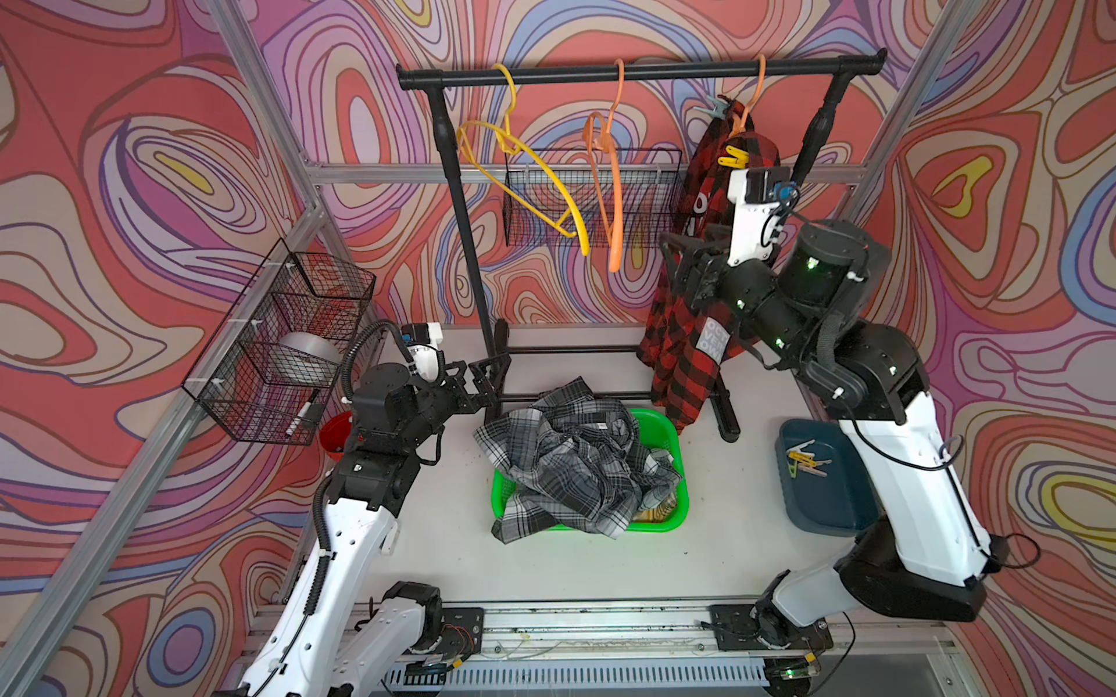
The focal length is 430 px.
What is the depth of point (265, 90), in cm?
76.7
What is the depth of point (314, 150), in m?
0.880
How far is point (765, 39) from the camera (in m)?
0.758
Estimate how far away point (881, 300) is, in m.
0.884
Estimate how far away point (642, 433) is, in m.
0.921
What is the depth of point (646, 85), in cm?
81.7
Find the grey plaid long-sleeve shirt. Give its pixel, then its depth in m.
(575, 460), 0.769 m
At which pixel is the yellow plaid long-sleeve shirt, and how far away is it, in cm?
(651, 515), 83.8 cm
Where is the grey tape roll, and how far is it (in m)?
(302, 354), 0.701 m
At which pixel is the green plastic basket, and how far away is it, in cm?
(658, 430), 92.2 cm
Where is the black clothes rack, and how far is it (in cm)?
(432, 79), 57.8 cm
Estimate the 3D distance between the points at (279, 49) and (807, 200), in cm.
110.2
